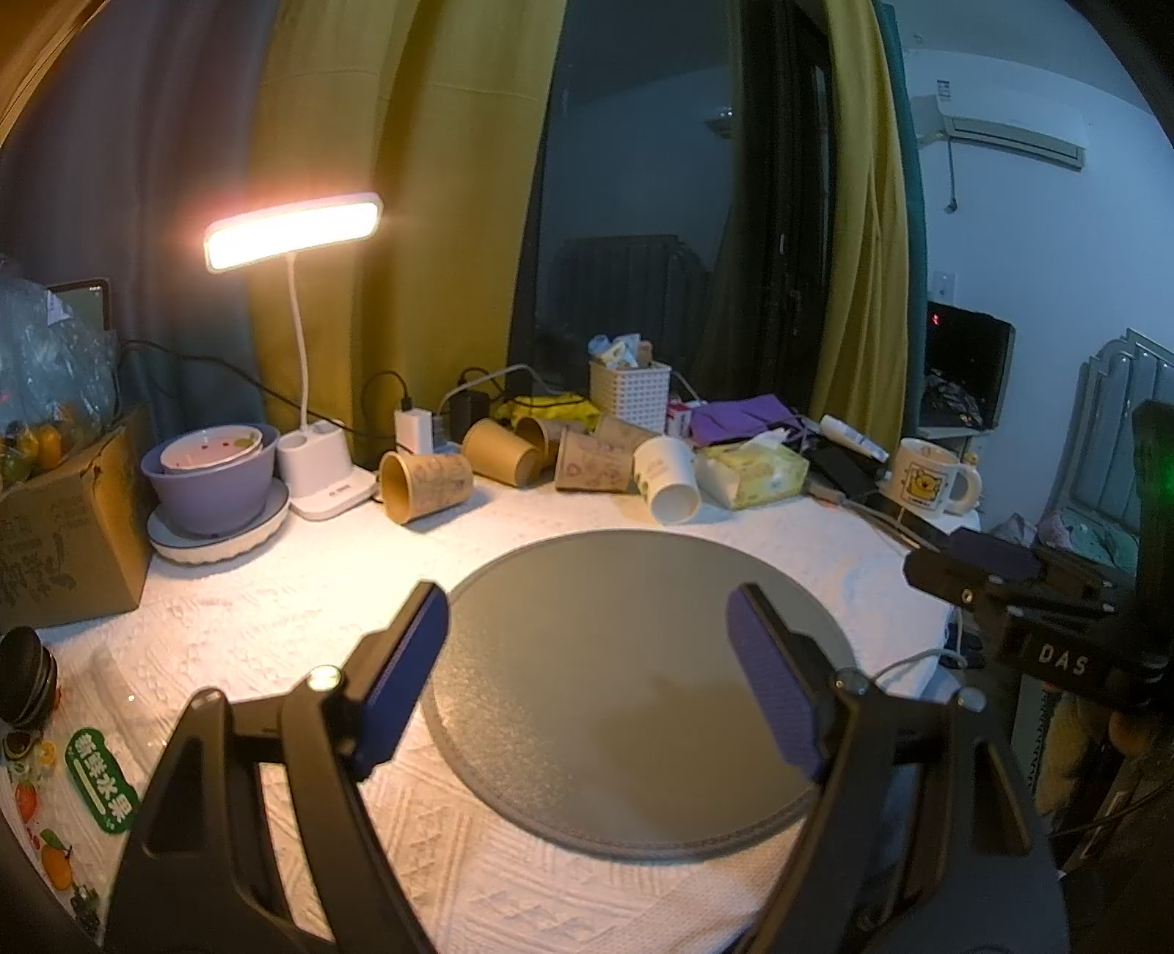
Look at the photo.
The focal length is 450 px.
Operator: Depth estimate for the plate seen at 218,548, please.
[A] 53 centimetres
[B] 30 centimetres
Robot: B
Operator: how far away is the white paper cup seen at 666,481 from the camera in this shot
[A] 76 centimetres
[B] 45 centimetres
Robot: B
Operator: What width must the gripper clear to close on the white paper cup seen at 666,481?
[A] 11 centimetres
[B] 6 centimetres
Robot: B
Operator: farther from camera: the lilac bowl or the desk lamp?
[A] the lilac bowl
[B] the desk lamp
Robot: B
